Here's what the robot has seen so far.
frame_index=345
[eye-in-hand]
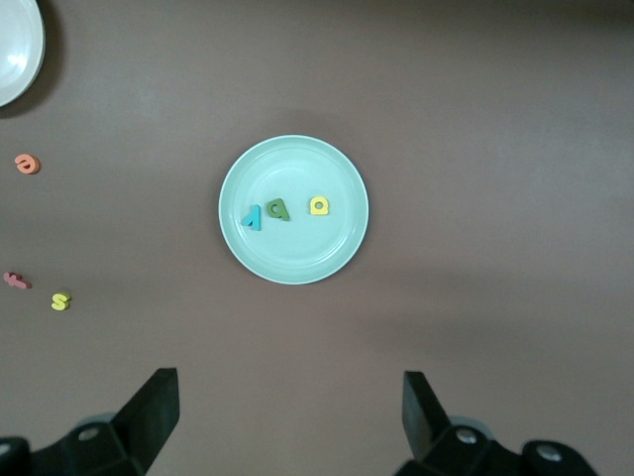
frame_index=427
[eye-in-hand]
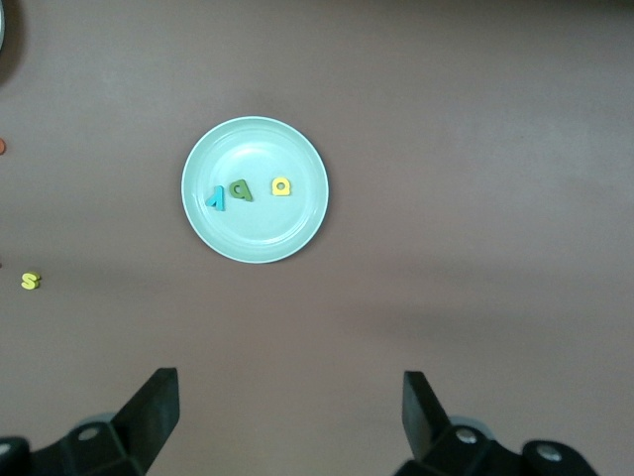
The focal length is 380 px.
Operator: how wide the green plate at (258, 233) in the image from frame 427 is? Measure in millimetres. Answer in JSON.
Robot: {"estimate_mm": 201}
